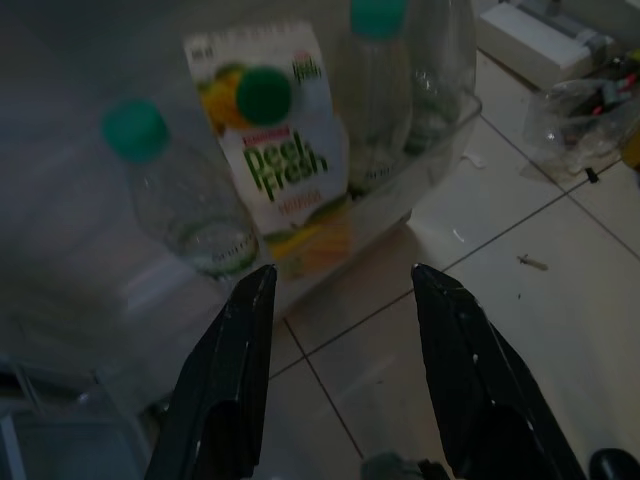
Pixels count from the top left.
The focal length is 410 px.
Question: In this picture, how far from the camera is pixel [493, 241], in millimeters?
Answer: Roughly 709 mm.

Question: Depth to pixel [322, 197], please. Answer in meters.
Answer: 0.249 m or so.

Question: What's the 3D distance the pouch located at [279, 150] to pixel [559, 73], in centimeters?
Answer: The distance is about 78.5 cm.

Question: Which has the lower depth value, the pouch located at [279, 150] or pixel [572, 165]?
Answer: That's the pouch located at [279, 150].

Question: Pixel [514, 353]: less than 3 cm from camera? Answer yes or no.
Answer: No.

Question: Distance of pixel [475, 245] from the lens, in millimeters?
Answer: Close to 706 mm.

